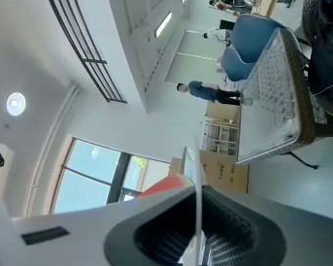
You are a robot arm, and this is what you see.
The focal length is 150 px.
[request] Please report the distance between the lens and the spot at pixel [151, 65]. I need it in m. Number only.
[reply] 4.24
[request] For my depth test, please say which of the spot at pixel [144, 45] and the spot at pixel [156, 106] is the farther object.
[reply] spot at pixel [156, 106]
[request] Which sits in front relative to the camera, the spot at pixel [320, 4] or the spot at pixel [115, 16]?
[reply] spot at pixel [320, 4]
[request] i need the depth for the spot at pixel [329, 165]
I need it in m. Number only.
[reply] 0.60
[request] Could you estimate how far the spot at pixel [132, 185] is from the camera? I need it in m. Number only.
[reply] 3.99
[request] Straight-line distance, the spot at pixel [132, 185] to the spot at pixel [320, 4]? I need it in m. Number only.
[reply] 4.47
